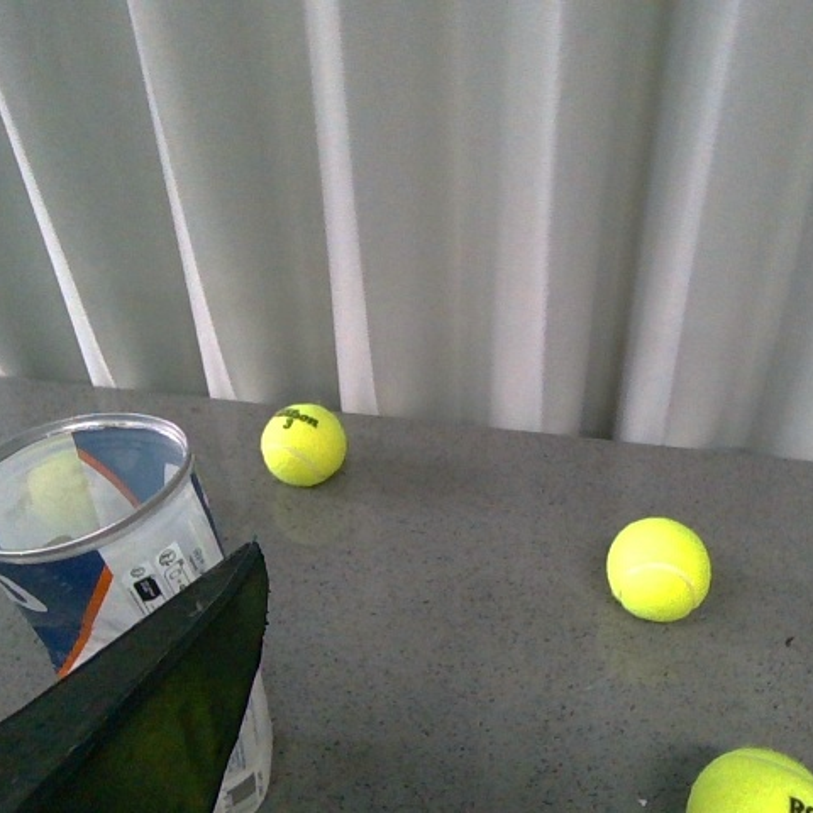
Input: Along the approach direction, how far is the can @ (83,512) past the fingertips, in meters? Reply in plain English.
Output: Moving straight along its axis, the tool tip reaches the level of the can @ (83,512) after 0.130 meters.
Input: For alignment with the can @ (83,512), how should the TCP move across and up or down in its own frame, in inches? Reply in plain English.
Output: Aligning the claw with the can @ (83,512) in gripper coordinates takes 6.4 inches left and 3.7 inches down.
